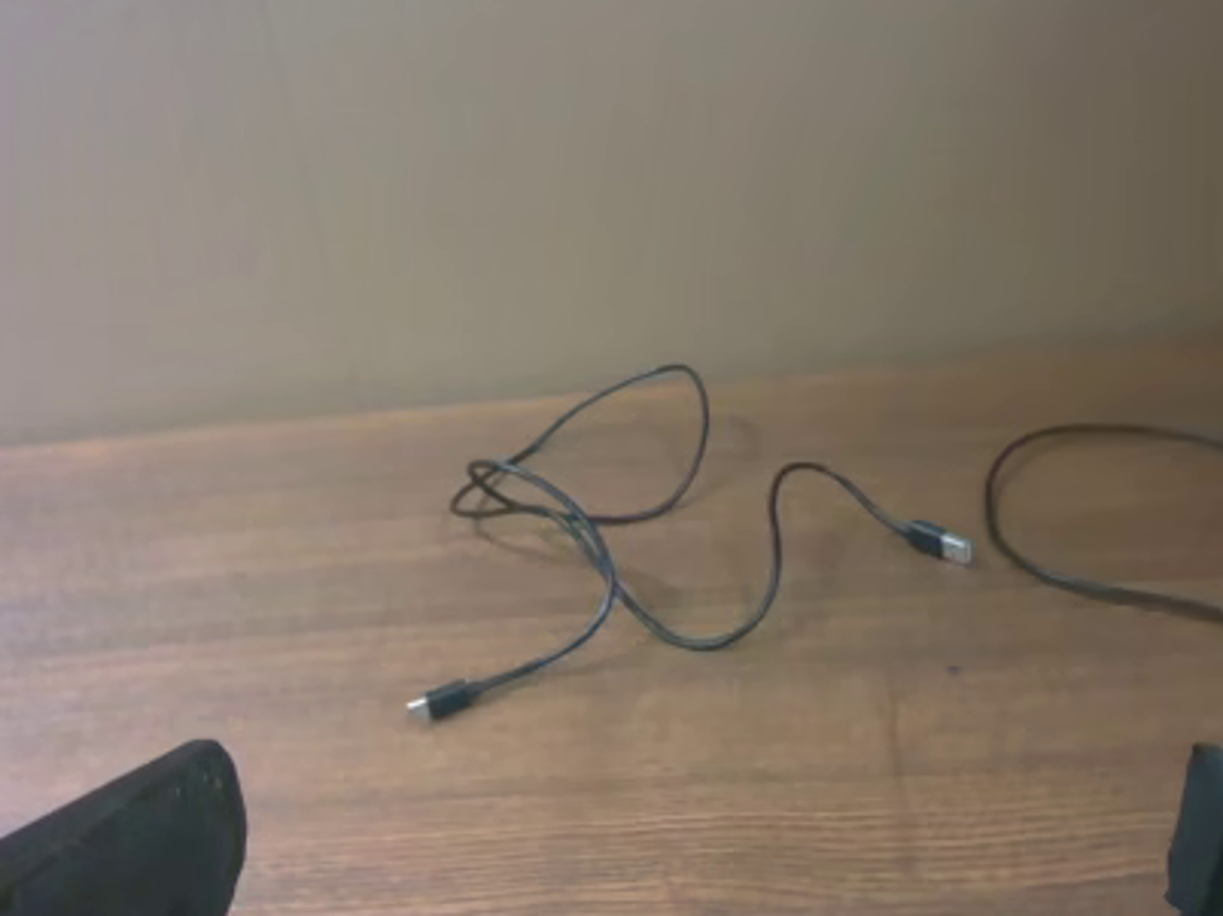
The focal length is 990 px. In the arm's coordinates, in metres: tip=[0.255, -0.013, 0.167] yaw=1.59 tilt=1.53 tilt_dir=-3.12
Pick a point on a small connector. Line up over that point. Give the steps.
Small connector: pixel (932, 540)
Where the gripper would land: below the picture
Gap right in the picture ≈ 0.075 m
Gap up in the picture ≈ 0.297 m
Picture right, in the arm's axes = (cos(yaw), sin(yaw)) = (cos(1.59), sin(1.59)) = (-0.019, 1.000)
Picture up, in the arm's axes = (-sin(yaw), cos(yaw)) = (-1.000, -0.019)
Move = gap right × picture right + gap up × picture up = 0.075 × (-0.019, 1.000) + 0.297 × (-1.000, -0.019) = (-0.298, 0.069) m
Goal = tip + move = (0.255, -0.013) + (-0.298, 0.069) = (-0.043, 0.056) m
Length of the move = √((-0.298)² + 0.069²) = 0.306 m
Lined up before the move (within 0.02 m)? 0.306 ≥ 0.02, so no
